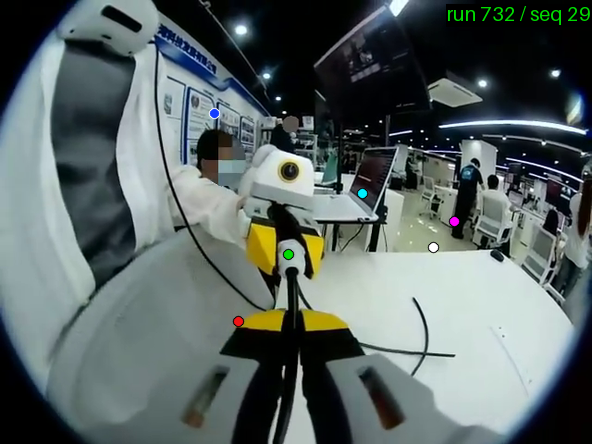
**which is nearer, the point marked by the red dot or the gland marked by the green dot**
gland marked by the green dot

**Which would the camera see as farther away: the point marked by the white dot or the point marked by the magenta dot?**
point marked by the magenta dot

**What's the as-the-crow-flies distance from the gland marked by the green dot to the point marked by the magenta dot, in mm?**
3705

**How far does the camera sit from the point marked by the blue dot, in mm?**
2116

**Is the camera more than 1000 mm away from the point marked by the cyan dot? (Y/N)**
N.

